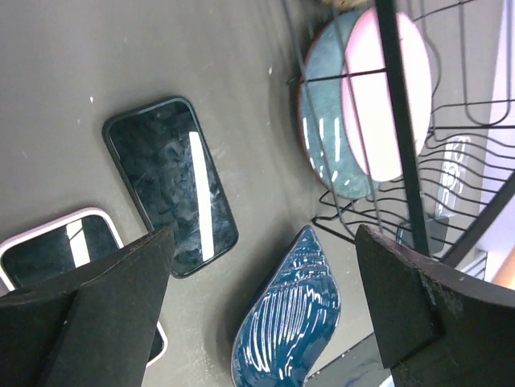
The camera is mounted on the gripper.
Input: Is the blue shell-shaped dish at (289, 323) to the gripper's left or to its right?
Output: Right.
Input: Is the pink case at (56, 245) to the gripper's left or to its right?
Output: Left.
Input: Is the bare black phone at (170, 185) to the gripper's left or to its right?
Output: Left.
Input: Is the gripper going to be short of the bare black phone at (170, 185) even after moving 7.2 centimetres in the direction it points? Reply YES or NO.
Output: YES.
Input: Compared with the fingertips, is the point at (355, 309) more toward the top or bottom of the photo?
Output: Bottom.
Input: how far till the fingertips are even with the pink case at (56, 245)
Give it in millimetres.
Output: 31 millimetres.
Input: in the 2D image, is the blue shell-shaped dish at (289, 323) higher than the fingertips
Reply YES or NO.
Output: NO.
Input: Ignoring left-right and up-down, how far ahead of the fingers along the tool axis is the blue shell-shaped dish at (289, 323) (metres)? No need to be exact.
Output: 0.04 metres.
